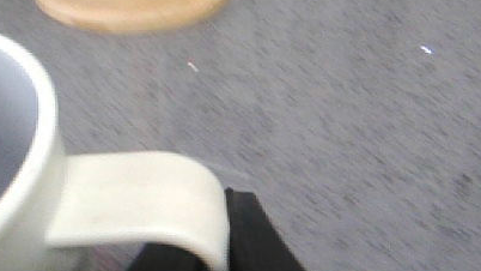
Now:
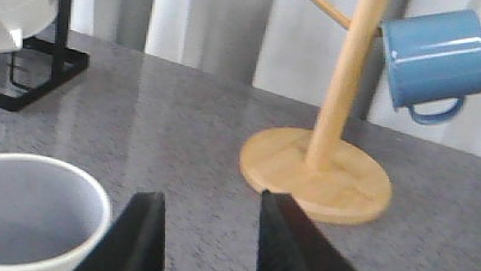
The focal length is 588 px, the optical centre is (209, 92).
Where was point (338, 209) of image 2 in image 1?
[154, 11]
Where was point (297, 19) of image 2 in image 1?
out of view
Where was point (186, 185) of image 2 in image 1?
out of view
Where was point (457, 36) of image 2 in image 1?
out of view
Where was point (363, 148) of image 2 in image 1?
out of view
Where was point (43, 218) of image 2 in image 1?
out of view
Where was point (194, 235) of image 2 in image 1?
out of view
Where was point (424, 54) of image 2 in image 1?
out of view
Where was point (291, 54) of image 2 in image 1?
out of view
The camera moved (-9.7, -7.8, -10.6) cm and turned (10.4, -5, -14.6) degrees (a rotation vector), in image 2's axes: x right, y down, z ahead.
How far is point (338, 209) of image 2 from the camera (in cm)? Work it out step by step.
In image 1: (154, 11)
Lens distortion: small
With the camera's turn undone = (154, 11) rotated by (-10.4, 5, 14.6) degrees = (214, 113)
Shift in x = 214 − 338 = -124 px
Pixels from centre = 214 − 209 = 5 px
Depth = (focal length × move right − pixels from centre × move ahead) / shift = (588 × (-9.7) − 5 × (-10.6)) / (-124) = (-5703.6 − (-53)) / (-124) = -5650.6 / (-124) = 45.6 cm
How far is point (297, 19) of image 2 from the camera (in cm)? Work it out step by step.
In image 1: out of view, so can't triangulate
Depth by eye ≈ 63.3 cm
